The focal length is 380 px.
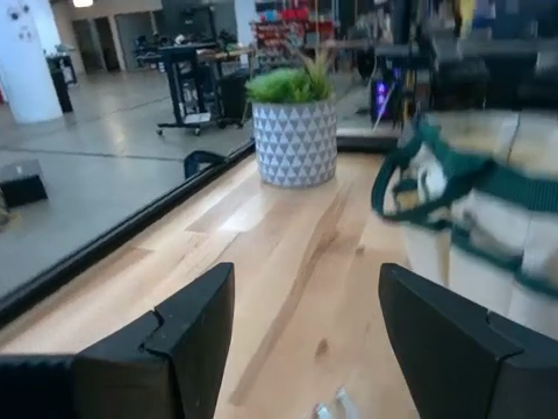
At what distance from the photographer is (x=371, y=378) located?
0.851 ft

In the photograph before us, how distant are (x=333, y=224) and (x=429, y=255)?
224 millimetres

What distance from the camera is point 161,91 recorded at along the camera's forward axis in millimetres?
6040

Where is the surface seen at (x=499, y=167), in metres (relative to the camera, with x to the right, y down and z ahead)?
(0.112, -0.022, 0.192)

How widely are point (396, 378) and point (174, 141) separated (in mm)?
4176

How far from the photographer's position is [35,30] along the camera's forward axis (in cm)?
467.6

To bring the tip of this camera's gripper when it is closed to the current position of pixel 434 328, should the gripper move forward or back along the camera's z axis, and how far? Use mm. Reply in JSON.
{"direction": "back", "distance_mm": 33}

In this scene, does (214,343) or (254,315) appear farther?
(254,315)

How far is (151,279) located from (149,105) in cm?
576.8

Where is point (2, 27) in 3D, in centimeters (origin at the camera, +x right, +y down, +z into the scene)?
(-336.6, -221.8, 451.4)

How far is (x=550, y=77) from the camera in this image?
2.645ft

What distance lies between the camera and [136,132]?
4.648m

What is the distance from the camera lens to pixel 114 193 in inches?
115.16

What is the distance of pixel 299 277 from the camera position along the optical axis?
0.374m

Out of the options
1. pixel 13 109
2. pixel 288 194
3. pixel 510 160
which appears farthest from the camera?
pixel 13 109

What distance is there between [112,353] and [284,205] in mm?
473

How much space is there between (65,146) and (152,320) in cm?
490.3

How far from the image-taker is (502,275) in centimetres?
19.7

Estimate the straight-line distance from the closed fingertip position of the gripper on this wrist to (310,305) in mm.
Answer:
235

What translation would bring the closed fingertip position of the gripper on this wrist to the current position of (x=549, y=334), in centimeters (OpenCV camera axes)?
(12.6, 4.2, 7.7)

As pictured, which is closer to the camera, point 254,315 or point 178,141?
point 254,315

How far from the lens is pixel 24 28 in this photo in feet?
15.123

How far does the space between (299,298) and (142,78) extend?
6.624 metres

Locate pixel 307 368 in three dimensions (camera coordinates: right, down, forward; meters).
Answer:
(0.021, 0.115, 0.272)

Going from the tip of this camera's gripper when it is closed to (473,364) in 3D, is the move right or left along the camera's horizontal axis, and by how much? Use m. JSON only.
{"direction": "right", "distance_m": 0.025}

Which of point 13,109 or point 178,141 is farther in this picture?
point 13,109

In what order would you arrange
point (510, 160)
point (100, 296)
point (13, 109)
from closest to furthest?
point (510, 160)
point (100, 296)
point (13, 109)
